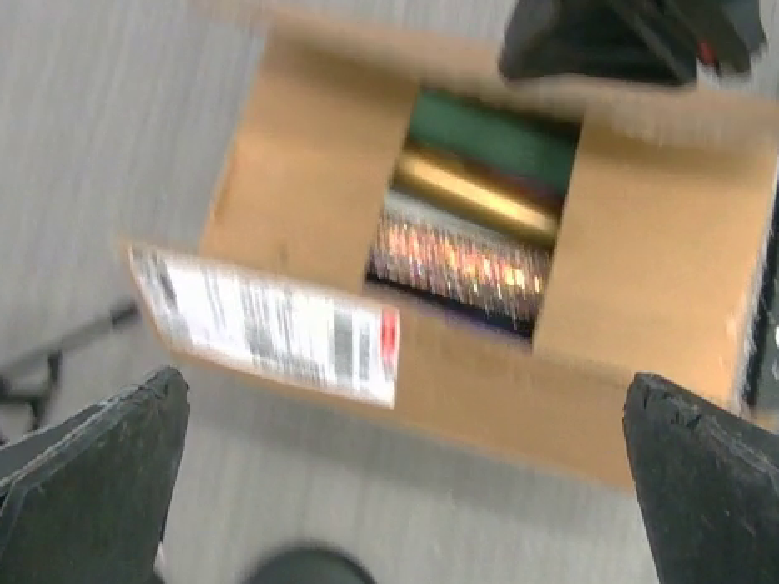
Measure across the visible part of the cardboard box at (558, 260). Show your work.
Physical size ≈ 29.1 cm
Edges: (221, 178), (749, 307)
Size in the image = √((749 − 221)² + (307 − 178)²) = 544 px
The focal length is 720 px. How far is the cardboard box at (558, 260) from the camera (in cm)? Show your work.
Depth = focal length × physical size ÷ size in the image = 720 × 29.1 ÷ 544 = 38.5 cm
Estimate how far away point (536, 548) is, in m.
0.481
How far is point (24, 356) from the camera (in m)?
0.546
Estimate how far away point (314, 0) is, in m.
0.554
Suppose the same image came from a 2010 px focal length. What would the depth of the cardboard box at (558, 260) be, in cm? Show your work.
Depth = focal length × physical size ÷ size in the image = 2010 × 29.1 ÷ 544 = 107.5 cm
